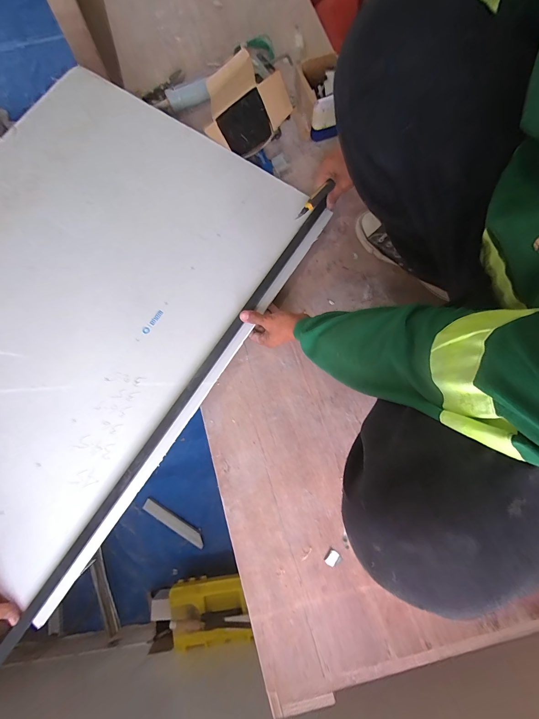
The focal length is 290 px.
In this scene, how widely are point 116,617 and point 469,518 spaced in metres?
1.502

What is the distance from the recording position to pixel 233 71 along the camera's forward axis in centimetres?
63.9

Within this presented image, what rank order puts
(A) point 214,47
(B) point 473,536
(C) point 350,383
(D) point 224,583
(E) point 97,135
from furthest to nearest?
(D) point 224,583, (A) point 214,47, (E) point 97,135, (C) point 350,383, (B) point 473,536

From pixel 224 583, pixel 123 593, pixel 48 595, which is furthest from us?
pixel 123 593

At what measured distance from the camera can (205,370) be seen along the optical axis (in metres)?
0.589

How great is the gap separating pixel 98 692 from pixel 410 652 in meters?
0.962

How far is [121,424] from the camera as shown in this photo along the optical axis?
22.48 inches

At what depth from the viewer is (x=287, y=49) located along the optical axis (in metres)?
0.840

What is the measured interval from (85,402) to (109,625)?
3.630 feet

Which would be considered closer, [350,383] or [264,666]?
[350,383]

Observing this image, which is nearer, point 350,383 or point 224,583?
point 350,383

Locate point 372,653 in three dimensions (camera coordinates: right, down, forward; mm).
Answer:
(188, 534, 521)

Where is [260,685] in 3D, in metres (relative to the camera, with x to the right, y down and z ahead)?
(-0.026, 0.903, 0.794)

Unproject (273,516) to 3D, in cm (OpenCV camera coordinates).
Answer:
(0.9, 31.5, 57.7)

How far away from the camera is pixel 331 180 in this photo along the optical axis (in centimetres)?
62.7

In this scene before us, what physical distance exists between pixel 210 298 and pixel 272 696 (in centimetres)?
75.4

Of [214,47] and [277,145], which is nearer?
[277,145]

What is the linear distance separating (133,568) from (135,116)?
156.6cm

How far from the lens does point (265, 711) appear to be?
732 mm

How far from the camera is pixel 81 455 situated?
555 mm

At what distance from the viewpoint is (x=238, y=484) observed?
59.8 centimetres

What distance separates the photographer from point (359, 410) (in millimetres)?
606

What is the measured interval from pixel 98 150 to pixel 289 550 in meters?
0.998
